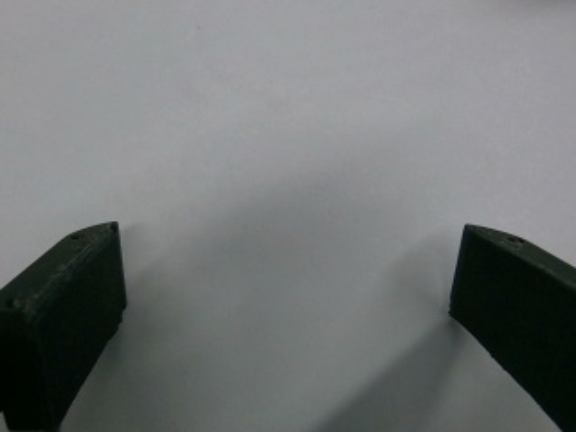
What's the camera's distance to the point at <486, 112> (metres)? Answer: ~0.137 metres
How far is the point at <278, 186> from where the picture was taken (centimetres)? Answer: ~11.9 centimetres
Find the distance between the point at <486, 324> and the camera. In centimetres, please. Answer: ~8.4 centimetres
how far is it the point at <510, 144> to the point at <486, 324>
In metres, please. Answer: ~0.073 metres
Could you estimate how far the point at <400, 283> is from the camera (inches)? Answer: ~4.3 inches
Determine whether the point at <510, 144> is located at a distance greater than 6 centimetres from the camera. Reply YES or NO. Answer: YES
